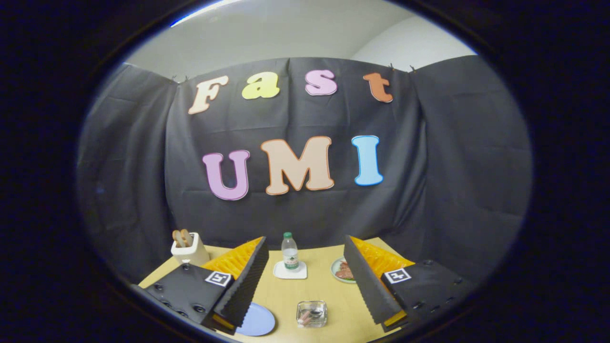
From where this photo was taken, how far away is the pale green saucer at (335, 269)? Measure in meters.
0.521 m
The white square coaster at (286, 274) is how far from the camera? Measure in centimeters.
52.4 cm
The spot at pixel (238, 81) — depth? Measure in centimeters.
69.3 cm
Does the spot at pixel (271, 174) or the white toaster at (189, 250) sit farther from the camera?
the spot at pixel (271, 174)
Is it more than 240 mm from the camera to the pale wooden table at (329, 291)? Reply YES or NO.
YES
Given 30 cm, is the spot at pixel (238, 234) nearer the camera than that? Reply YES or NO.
NO
